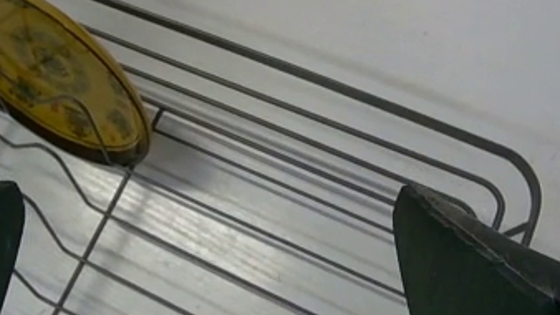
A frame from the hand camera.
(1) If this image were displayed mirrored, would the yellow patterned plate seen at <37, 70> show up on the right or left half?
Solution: Right
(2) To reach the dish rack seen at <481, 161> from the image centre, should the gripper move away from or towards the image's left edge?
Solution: Away from
